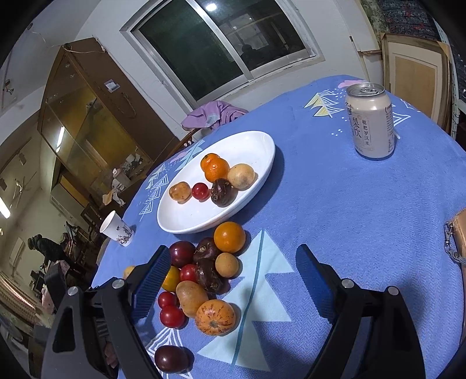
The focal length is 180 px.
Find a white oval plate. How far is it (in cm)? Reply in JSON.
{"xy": [253, 147], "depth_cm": 34.1}
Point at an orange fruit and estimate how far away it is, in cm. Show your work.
Pixel: (229, 234)
Opposite edges: (214, 235), (245, 239)
Apparent size = √((245 − 214)² + (239 − 235)²) = 31 px
Real size ≈ 3.8 cm
Distance from the camera = focal length × real size ÷ apparent size = 180 × 3.8 ÷ 31 = 22.1 cm
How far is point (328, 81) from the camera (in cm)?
38.2
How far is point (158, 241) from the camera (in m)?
0.34
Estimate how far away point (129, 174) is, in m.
1.43
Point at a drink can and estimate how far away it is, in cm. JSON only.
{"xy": [367, 100], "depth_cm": 13.5}
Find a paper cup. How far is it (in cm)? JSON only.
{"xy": [114, 226], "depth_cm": 37.7}
